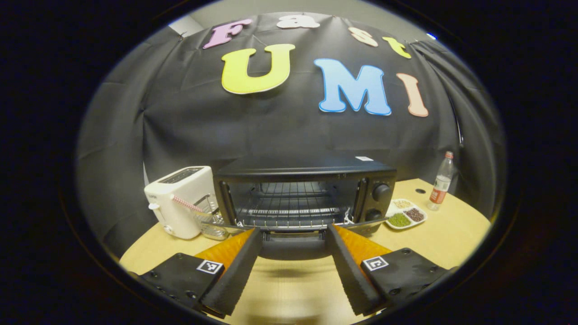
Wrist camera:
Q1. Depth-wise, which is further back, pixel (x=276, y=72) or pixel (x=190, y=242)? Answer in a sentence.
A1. I'd go with pixel (x=276, y=72).

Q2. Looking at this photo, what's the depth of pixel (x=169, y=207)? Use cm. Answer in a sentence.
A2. Its depth is about 23.7 cm.

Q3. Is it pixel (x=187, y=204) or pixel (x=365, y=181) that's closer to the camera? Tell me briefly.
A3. Pixel (x=365, y=181), I think.

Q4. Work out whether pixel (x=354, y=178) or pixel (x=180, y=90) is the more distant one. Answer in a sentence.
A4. It would be pixel (x=180, y=90).

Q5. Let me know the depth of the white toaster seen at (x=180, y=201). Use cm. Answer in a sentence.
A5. The depth is 26.0 cm.

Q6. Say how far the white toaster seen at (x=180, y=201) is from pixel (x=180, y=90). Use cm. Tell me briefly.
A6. Around 63.1 cm.

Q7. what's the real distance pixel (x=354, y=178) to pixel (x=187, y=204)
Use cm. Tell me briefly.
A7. Looks like 37.4 cm.

